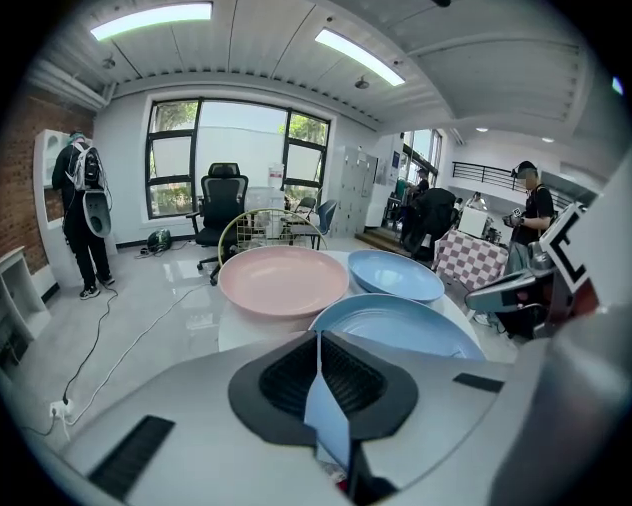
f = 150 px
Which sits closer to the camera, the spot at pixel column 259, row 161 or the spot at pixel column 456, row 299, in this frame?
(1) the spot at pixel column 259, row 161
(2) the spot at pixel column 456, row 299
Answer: (2) the spot at pixel column 456, row 299
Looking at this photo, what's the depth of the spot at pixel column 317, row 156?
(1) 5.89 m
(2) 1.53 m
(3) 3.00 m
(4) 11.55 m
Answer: (3) 3.00 m
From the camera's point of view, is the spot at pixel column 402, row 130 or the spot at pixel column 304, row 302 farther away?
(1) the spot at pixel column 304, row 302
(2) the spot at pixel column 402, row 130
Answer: (2) the spot at pixel column 402, row 130
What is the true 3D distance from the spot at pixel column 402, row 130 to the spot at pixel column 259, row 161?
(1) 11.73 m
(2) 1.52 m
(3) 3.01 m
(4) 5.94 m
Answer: (3) 3.01 m
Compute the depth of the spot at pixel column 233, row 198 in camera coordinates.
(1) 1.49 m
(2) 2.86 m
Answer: (1) 1.49 m
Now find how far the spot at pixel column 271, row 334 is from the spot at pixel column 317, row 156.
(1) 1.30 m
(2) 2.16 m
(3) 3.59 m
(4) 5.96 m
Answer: (3) 3.59 m
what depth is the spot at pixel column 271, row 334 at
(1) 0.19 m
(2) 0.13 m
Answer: (1) 0.19 m
